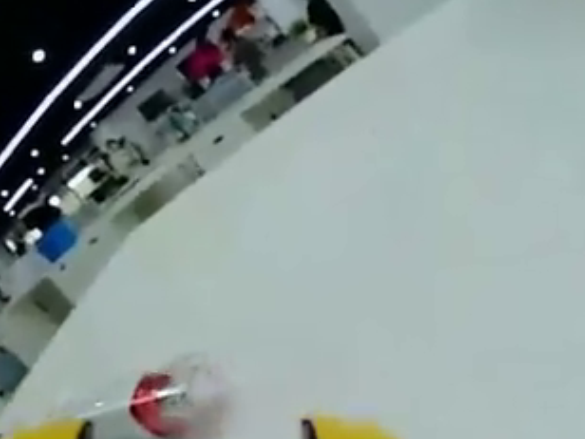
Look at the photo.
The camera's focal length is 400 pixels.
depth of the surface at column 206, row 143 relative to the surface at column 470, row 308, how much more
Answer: Approx. 2.15 meters
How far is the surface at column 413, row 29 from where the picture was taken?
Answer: Approx. 0.90 meters
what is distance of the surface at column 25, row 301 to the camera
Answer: Approx. 3.12 meters
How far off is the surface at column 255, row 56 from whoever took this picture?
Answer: Approx. 3.93 meters
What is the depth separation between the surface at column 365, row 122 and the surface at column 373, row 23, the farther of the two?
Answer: Approx. 1.79 meters
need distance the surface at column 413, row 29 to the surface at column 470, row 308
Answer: Approx. 0.92 meters
